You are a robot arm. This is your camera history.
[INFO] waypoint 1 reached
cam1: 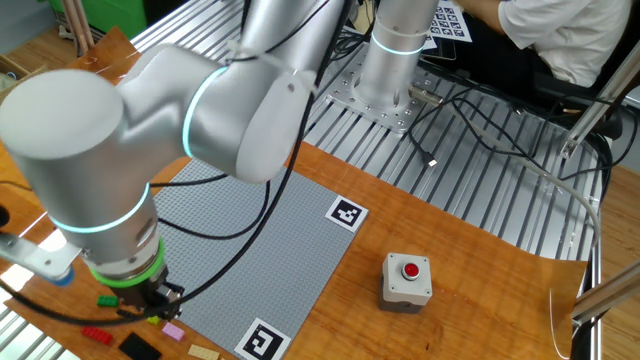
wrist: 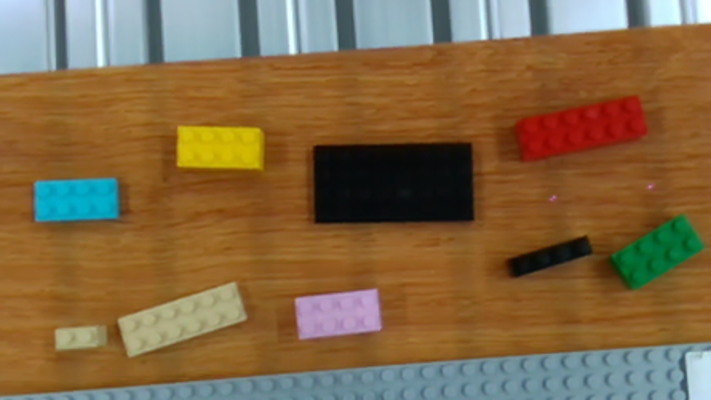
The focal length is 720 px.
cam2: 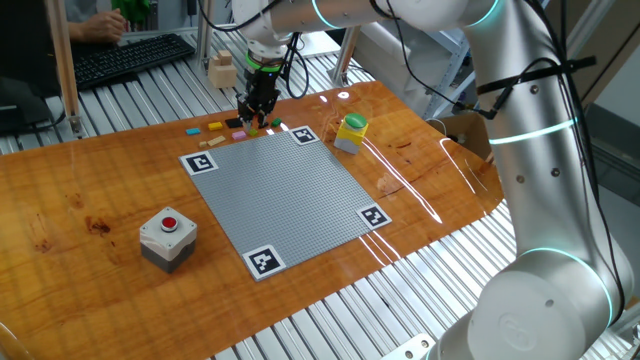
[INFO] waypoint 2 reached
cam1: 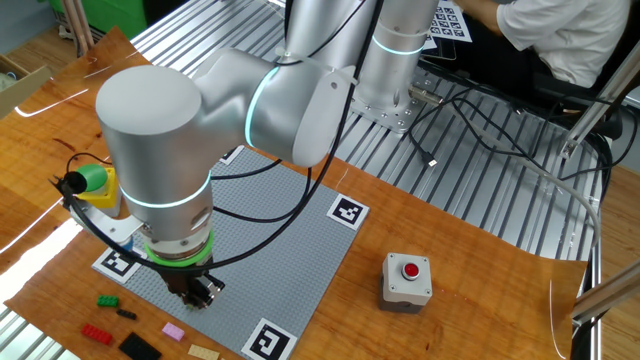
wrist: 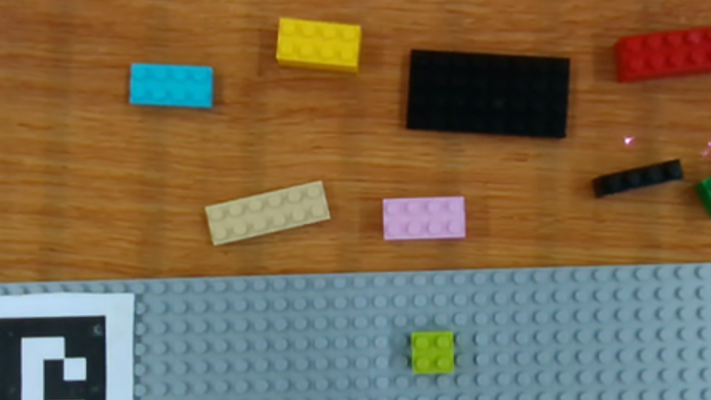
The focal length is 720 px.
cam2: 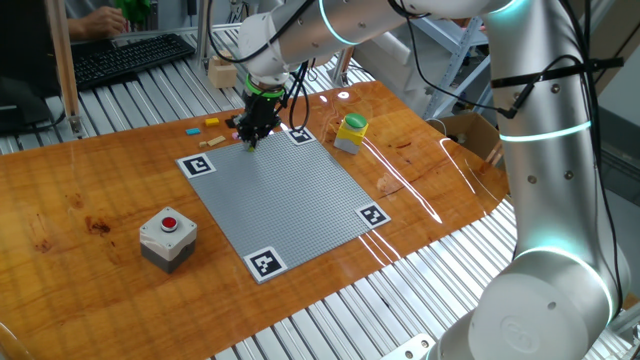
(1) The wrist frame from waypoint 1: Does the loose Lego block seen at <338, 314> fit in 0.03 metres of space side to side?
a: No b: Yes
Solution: b
